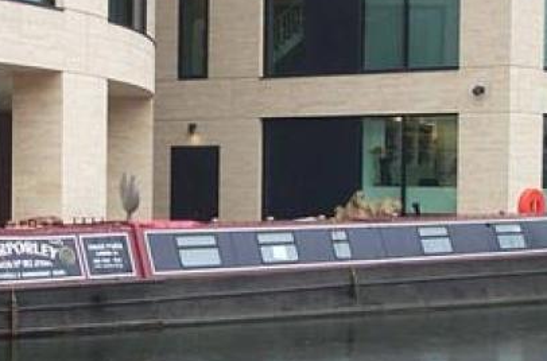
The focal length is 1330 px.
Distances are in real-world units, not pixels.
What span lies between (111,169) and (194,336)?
11940 mm

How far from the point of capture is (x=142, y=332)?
18.7m

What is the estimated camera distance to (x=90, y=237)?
18947mm

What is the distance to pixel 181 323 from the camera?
19333 mm

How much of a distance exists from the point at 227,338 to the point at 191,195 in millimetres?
18351

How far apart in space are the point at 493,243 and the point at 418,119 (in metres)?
9.49

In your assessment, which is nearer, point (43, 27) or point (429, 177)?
point (43, 27)

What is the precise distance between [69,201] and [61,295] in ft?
21.3

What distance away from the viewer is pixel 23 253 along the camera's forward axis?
59.3 feet

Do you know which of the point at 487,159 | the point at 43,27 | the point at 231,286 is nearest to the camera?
the point at 231,286

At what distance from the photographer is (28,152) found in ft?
80.8

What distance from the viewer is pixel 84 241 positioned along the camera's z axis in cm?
1883

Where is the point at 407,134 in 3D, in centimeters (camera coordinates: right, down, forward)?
(337, -117, 3360)

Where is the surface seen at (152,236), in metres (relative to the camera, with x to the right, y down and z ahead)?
(-1.79, 0.83, 19.62)

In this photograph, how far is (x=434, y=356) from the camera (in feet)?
55.1

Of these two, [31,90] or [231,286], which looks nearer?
[231,286]

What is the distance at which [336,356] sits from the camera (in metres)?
16.6

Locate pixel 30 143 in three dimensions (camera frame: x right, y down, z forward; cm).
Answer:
(-453, -69, 2463)

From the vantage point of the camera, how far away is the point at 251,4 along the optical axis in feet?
117

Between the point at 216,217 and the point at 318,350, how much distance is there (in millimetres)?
19070

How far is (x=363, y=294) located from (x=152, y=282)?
4.25 m

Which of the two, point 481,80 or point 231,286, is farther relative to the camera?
point 481,80

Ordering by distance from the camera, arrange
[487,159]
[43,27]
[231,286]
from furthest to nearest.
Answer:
[487,159] > [43,27] > [231,286]
